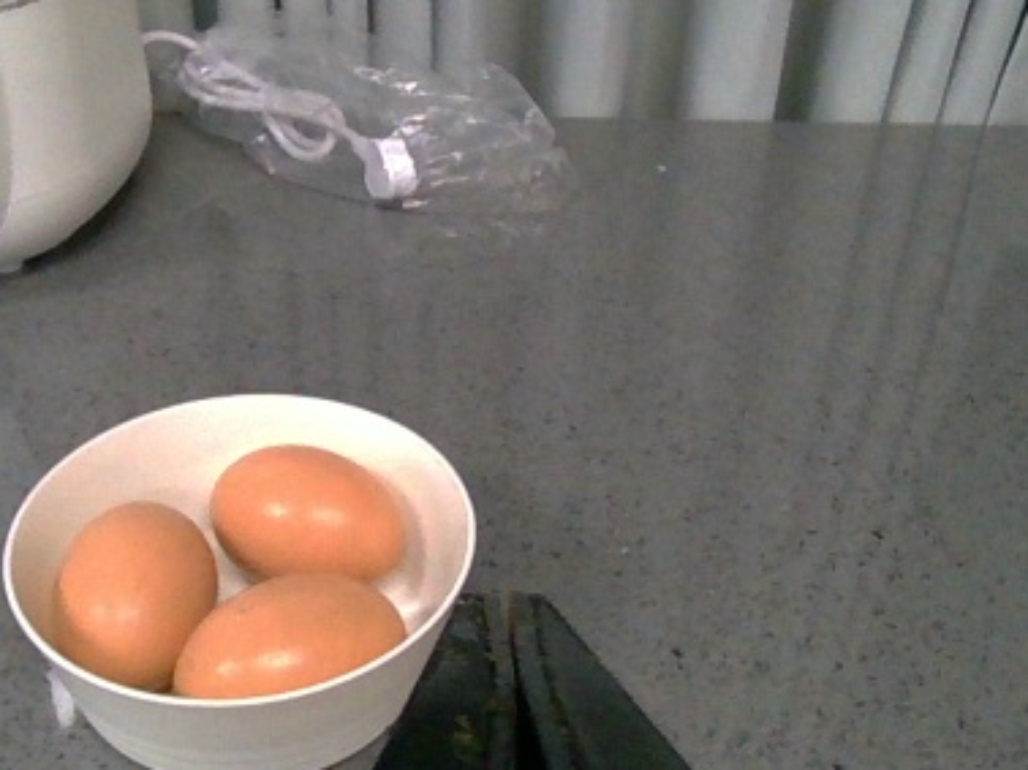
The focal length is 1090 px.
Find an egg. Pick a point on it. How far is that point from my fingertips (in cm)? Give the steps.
Where the fingertips would meet: pixel (476, 624), depth ≈ 10.0 cm
Egg: pixel (295, 632), depth ≈ 24.9 cm
Ahead = object depth − fingertip depth = 24.9 − 10.0 = 14.9 cm
Right of the fingertips ≈ -3.0 cm
Down from the fingertips ≈ 3.5 cm
Total distance = √(ahead² + right² + down²) = √(14.9² + (-3.0)² + 3.5²) = 15.6 cm
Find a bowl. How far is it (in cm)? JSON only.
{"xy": [167, 455], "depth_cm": 31.5}
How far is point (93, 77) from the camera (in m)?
0.476
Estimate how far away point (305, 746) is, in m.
0.249
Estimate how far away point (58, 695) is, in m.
0.289
